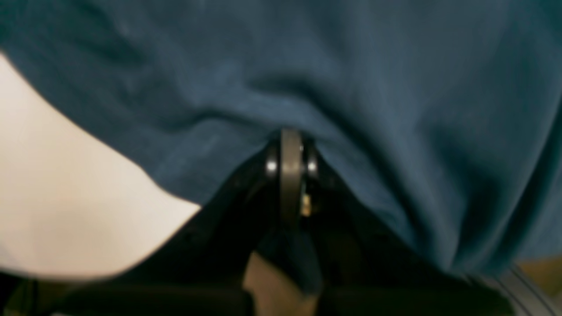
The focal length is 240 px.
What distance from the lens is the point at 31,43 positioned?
0.318ft

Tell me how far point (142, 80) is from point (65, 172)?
0.058 metres

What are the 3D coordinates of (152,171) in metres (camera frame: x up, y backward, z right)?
(-0.005, -0.116, -0.065)

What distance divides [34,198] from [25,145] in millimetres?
28

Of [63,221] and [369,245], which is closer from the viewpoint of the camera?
[369,245]

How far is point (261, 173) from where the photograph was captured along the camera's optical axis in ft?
0.302

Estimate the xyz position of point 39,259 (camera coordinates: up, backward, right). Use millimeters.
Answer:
(-56, -130, -138)

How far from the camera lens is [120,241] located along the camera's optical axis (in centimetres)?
12.7

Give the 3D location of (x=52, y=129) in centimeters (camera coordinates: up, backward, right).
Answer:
(1.4, -10.7, -10.6)

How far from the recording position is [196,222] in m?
0.067

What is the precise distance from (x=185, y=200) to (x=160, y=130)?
0.118ft

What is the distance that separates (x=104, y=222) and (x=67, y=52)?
0.268ft

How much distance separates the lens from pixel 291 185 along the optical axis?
9.6 cm

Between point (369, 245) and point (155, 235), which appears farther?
point (155, 235)

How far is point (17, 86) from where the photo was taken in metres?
0.100

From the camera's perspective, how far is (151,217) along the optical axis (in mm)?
123

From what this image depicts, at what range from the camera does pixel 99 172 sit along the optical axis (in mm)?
114

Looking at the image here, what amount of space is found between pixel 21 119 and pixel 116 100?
0.139 ft

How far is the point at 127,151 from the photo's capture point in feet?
0.371
